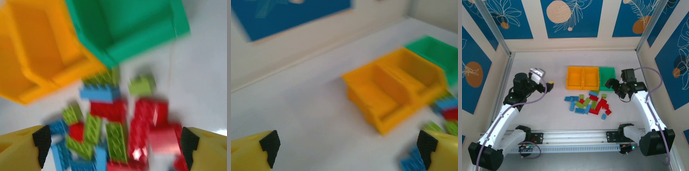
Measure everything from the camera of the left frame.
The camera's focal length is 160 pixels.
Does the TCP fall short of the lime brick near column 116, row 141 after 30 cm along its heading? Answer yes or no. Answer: no
